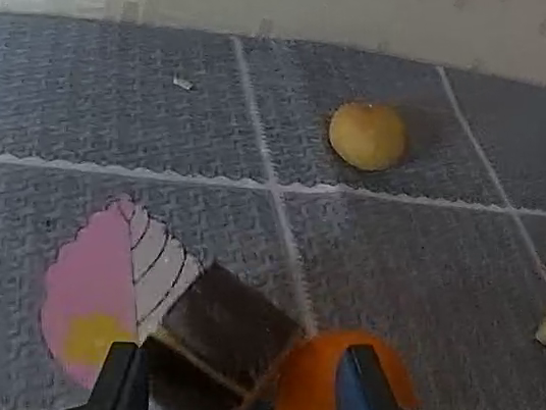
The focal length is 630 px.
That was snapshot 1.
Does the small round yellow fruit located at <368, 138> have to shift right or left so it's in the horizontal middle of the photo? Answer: left
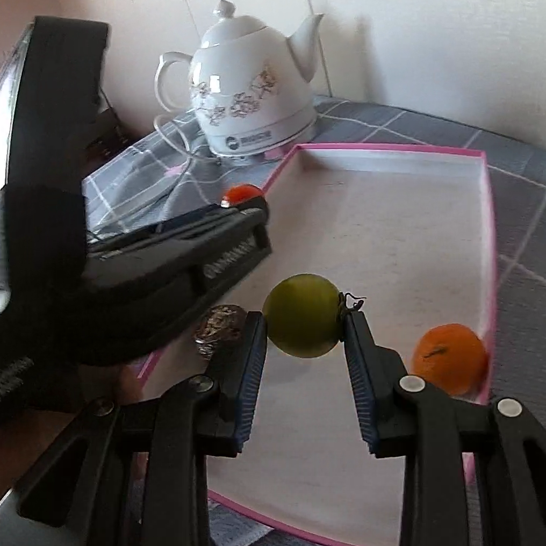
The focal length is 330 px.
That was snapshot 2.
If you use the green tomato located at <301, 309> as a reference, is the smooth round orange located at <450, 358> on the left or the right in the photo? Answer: right
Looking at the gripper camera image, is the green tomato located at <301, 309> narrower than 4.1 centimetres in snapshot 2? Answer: Yes.
